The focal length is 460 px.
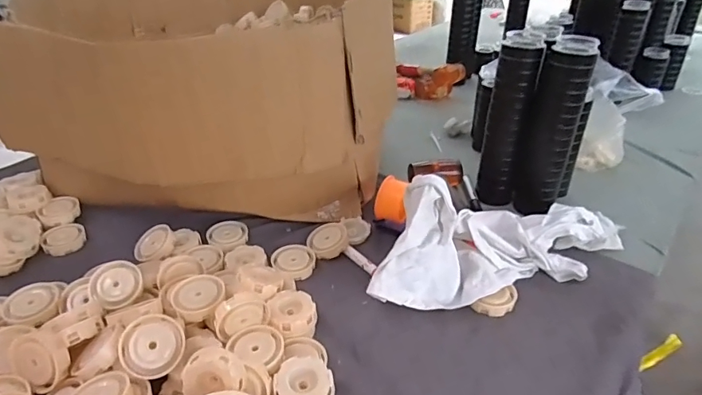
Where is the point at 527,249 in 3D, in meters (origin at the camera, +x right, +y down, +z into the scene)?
(0.263, 0.078, 0.699)

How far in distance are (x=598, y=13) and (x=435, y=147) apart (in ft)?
2.225

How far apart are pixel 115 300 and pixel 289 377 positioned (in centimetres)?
27.3

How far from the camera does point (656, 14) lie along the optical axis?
124.9cm

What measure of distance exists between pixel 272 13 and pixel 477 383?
2.989 ft

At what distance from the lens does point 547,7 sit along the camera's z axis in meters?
1.940

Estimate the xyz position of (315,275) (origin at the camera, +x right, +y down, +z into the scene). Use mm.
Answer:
(-54, 119, 691)

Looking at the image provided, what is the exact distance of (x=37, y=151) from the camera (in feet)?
2.489

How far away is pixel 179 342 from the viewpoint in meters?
0.505

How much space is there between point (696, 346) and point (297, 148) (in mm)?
1419

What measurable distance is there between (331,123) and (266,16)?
0.535 m

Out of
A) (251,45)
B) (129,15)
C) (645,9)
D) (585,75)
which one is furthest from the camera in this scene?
(645,9)

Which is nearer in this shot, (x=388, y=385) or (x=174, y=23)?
(x=388, y=385)

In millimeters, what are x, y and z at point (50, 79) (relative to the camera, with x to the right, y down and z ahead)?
(-427, -168, 629)

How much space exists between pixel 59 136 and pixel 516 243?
0.735 m

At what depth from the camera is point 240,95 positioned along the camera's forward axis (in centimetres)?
65.6

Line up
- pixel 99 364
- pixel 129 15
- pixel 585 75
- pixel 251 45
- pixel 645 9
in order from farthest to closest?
pixel 645 9, pixel 129 15, pixel 585 75, pixel 251 45, pixel 99 364

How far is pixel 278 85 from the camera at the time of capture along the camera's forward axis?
0.651 m

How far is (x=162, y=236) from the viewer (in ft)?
2.334

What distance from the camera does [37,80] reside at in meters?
0.636

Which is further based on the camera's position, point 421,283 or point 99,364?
point 421,283

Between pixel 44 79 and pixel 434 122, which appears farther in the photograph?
pixel 434 122

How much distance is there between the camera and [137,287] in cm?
61.2
